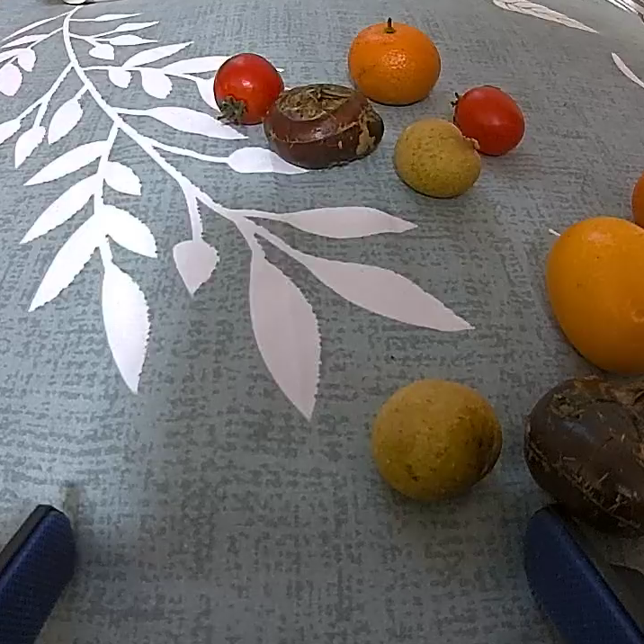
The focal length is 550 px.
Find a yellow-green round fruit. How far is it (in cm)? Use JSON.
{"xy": [433, 435], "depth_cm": 10.3}
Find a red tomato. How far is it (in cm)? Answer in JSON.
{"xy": [487, 114], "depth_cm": 18.4}
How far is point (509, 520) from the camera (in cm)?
11.1
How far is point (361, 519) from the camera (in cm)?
11.3
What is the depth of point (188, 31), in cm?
26.6
